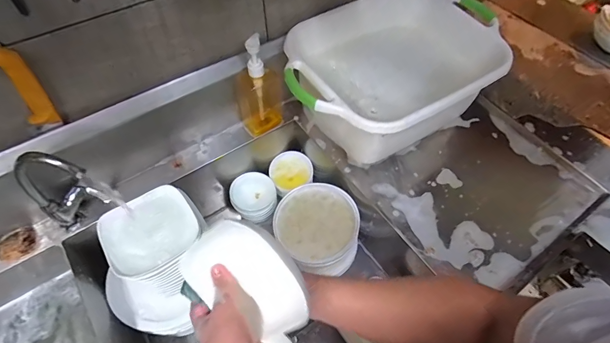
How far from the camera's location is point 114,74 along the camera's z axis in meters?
0.60

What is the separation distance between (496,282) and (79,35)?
0.81m

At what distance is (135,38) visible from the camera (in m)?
0.57

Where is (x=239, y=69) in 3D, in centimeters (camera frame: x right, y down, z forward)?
(-13.5, -21.1, 71.0)

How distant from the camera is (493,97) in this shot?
0.82m

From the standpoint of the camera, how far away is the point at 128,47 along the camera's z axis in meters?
0.58

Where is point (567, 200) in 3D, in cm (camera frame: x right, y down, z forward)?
(56.2, 6.2, 69.3)

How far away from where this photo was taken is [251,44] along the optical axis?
62.6 centimetres

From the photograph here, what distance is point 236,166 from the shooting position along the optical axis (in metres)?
0.85

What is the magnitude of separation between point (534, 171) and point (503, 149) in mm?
81

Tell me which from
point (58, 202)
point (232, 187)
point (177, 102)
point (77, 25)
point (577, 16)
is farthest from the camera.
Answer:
point (577, 16)

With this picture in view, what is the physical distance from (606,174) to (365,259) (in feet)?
1.84

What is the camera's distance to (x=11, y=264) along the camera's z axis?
24.29 inches

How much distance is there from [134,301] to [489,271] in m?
0.70

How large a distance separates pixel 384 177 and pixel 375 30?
1.163 ft

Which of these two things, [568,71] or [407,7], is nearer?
[407,7]

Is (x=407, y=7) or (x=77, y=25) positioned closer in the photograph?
(x=77, y=25)

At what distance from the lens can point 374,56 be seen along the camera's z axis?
83.1 centimetres

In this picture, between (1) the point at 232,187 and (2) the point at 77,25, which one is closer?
(2) the point at 77,25

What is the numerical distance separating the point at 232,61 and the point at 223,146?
20.1 centimetres

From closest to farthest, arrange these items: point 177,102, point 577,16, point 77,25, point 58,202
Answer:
point 77,25, point 58,202, point 177,102, point 577,16

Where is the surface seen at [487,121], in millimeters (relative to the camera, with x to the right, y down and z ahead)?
(447, -122, 810)

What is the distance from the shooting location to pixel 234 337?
377mm
